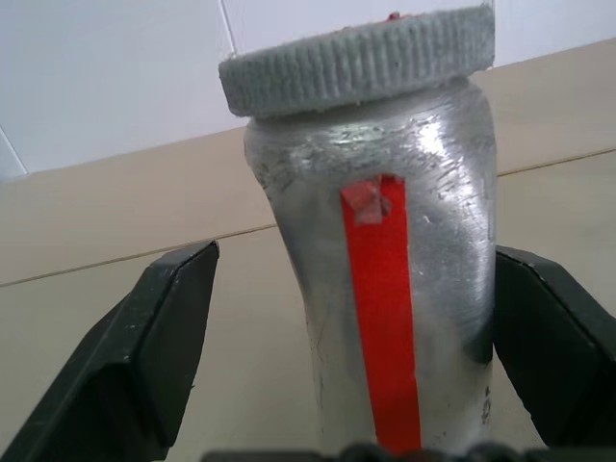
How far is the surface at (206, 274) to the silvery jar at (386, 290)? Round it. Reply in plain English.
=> Estimated: 2 in.
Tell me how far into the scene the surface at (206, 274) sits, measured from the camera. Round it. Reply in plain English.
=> Depth: 4 in.
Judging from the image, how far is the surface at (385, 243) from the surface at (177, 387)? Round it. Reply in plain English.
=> roughly 2 in
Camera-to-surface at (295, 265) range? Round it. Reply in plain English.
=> It's about 3 in away.
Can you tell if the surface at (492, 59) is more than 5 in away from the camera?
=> No
